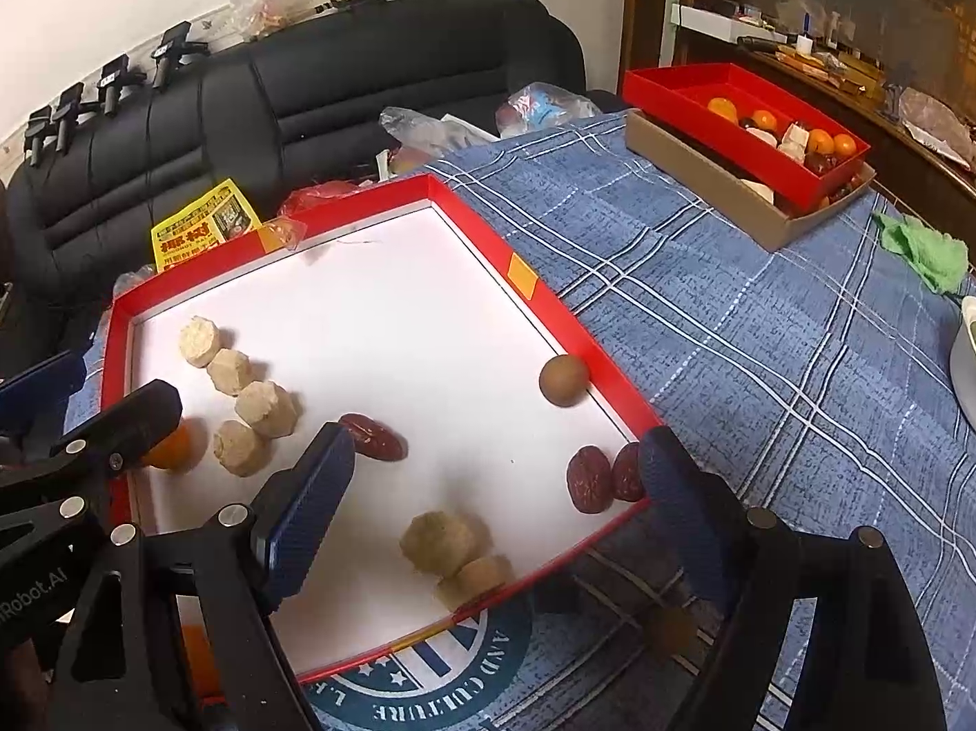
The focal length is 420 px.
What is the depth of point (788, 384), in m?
0.208
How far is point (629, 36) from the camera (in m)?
1.052
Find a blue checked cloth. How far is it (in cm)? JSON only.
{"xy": [778, 323], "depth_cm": 23.9}
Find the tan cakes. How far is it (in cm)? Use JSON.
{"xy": [448, 542], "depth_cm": 13.7}
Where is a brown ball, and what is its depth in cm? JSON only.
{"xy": [564, 380], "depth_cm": 19.6}
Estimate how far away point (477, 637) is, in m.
0.136
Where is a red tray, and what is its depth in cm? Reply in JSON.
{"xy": [536, 316], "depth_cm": 23.6}
